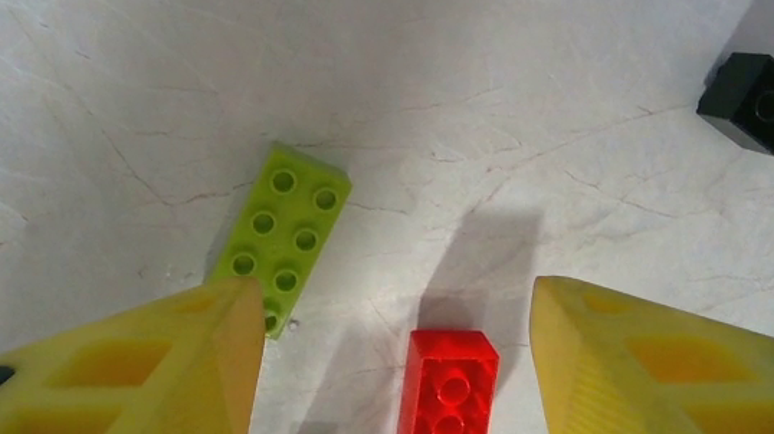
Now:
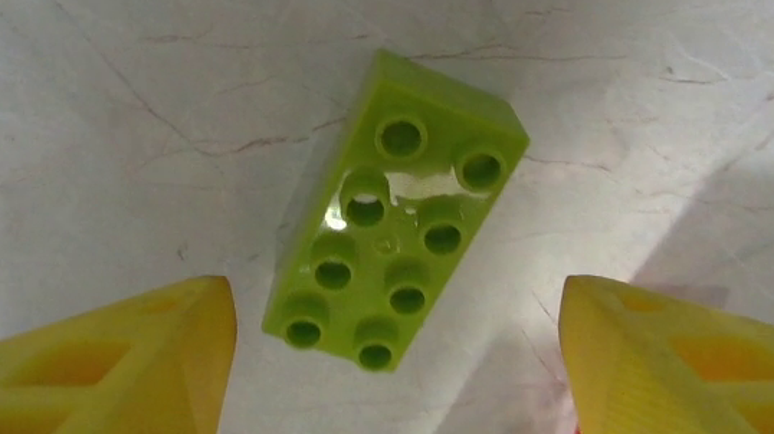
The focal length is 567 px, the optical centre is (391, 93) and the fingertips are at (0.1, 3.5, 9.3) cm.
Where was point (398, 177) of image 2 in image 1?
[281, 204]
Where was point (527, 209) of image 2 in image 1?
[361, 239]
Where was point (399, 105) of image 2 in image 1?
[282, 164]
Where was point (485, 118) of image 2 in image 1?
[328, 172]
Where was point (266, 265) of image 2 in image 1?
[197, 280]
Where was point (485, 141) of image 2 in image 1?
[328, 184]
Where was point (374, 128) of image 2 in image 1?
[269, 176]
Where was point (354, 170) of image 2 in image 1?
[257, 202]
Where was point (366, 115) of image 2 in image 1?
[265, 170]
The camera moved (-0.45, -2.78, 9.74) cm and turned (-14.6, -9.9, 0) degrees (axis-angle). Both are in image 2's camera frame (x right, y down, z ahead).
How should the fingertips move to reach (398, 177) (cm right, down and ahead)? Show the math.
Match in image 1: (281, 204)
Lens distortion: small
Corrected for the turn = (281, 204) rotated by (14.6, 9.9, 0) degrees = (382, 57)
Disparity in y = 57 - 177 = -120 px
Pixels from centre = 57 - 93 = -36 px
Depth = (focal length × move down - pixels from centre × move ahead) / disparity = (567 × (-2.78) - (-36) × 9.74) / (-120) = (-1576.26 - (-350.64)) / (-120) = -1225.62 / (-120) = 10.2 cm
Right of the camera = (x - centre x) × depth / focal length = (398 - 391) × 10.2 / 567 = 0.1 cm
Down from the camera = (y - centre y) × depth / focal length = (177 - 93) × 10.2 / 567 = 1.5 cm
From the fingertips = (right, down, depth) - fingertips = (0.1, 1.5, 10.2) - (0.1, 3.5, 9.3) = (0.0, -2.0, 0.9) cm
Would the fingertips close on that exact spot? no
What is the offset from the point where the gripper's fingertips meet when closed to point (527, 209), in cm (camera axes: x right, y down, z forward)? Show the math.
Match in image 1: (361, 239)
Lens distortion: small
Corrected for the turn = (361, 239) rotated by (14.6, 9.9, 0) degrees = (459, 91)
Disparity in y = 91 - 209 = -118 px
Pixels from centre = 91 - 93 = -2 px
Depth = (focal length × move down - pixels from centre × move ahead) / disparity = (567 × (-2.78) - (-2) × 9.74) / (-118) = (-1576.26 - (-19.48)) / (-118) = -1556.78 / (-118) = 13.2 cm
Right of the camera = (x - centre x) × depth / focal length = (527 - 391) × 13.2 / 567 = 3.2 cm
Down from the camera = (y - centre y) × depth / focal length = (209 - 93) × 13.2 / 567 = 2.7 cm
From the fingertips = (right, down, depth) - fingertips = (3.2, 2.7, 13.2) - (0.1, 3.5, 9.3) = (3.1, -0.8, 3.9) cm
Would the fingertips close on that exact spot? no
